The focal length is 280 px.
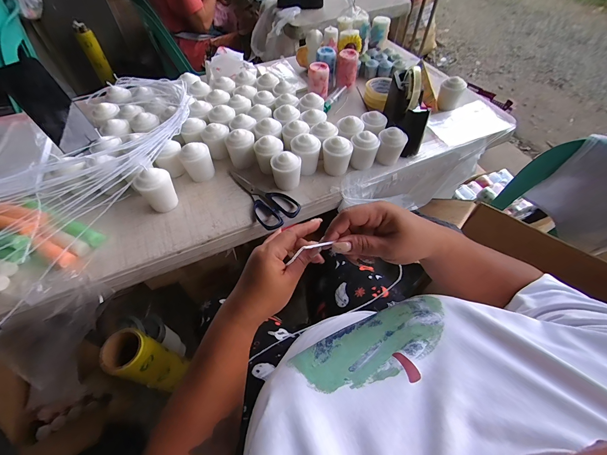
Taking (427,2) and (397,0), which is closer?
(397,0)

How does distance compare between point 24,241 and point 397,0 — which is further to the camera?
point 397,0

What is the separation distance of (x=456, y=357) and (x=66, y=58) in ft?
8.606

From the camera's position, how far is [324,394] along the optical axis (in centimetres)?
22.7

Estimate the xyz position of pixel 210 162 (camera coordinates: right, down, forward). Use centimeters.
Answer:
(-18.8, -13.2, 56.7)

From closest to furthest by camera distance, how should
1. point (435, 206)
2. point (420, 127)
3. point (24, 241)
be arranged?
1. point (24, 241)
2. point (420, 127)
3. point (435, 206)

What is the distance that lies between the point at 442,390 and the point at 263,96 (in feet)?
2.138

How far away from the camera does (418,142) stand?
60.1 cm

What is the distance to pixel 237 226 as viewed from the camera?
50.3cm

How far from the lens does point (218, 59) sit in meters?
0.742

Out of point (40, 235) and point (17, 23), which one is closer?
point (40, 235)

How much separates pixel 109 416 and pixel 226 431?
2.784ft

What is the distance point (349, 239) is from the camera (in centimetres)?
28.2

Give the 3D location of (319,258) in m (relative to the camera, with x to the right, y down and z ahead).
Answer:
(0.020, 0.038, 0.345)

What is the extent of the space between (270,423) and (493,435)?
0.151 metres

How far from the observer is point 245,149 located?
21.98 inches

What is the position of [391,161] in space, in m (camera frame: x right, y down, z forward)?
(0.185, -0.139, 0.586)

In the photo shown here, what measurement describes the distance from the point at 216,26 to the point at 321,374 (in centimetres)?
173.9

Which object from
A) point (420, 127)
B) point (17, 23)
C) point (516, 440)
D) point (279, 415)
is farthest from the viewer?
point (17, 23)

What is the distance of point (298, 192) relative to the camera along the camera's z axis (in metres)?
0.554

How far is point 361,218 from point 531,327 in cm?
18.0

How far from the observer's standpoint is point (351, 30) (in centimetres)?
79.8

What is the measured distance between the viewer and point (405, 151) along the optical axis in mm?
608
